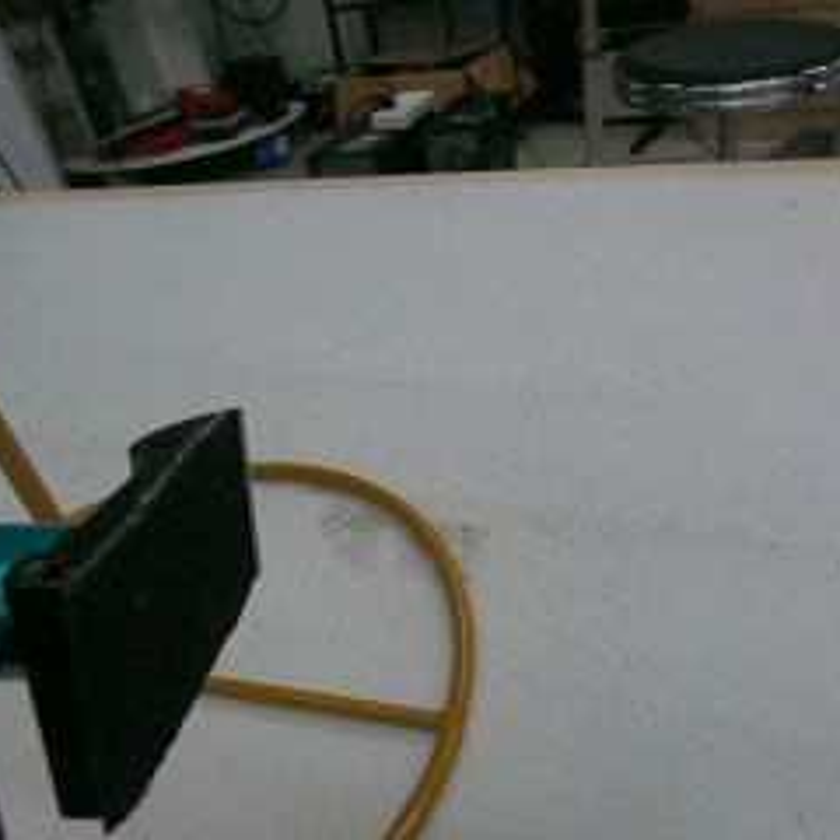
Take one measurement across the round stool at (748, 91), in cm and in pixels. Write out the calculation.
Actual size ≈ 25.0 cm
Endpoints: (617, 91), (820, 91)
Size in the image = 820 − 617 = 203 px
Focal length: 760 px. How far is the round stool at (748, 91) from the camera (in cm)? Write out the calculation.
Depth = focal length × actual size / size in the image = 760 × 25.0 / 203 = 93.6 cm
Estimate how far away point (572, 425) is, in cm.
25.0
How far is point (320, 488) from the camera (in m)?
0.240
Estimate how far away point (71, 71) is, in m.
2.796
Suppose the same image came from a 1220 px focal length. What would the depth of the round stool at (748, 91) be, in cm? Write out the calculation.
Depth = focal length × actual size / size in the image = 1220 × 25.0 / 203 = 150.2 cm
